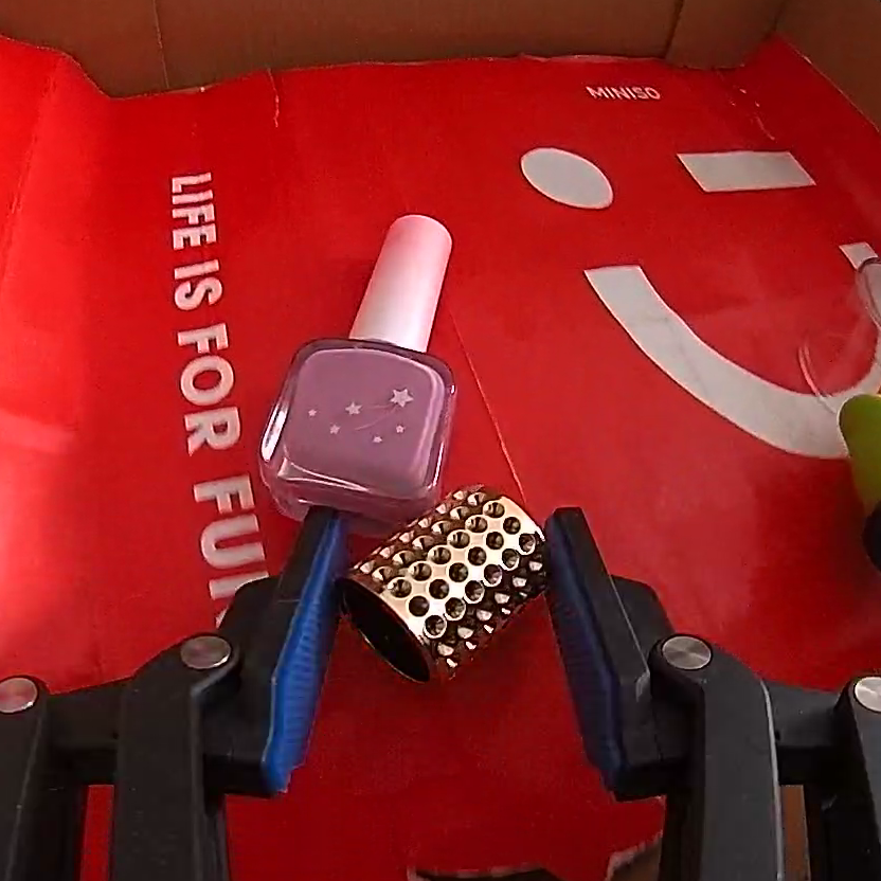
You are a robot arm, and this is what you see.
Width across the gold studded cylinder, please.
2.3 cm
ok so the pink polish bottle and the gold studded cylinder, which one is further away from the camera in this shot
The pink polish bottle
